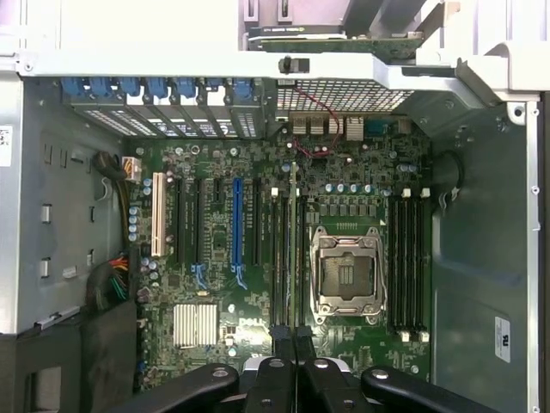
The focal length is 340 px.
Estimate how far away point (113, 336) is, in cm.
28.7
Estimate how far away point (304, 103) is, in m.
0.31
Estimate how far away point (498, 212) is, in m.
0.25
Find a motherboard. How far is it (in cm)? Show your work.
Pixel: (259, 234)
Edges: (142, 256), (429, 245)
Span in the image = √((429 − 142)² + (256 − 245)²) = 287 px
Physical span ≈ 30.5 cm
Distance = focal length × physical span / span in the image = 340 × 30.5 / 287 = 36.1 cm
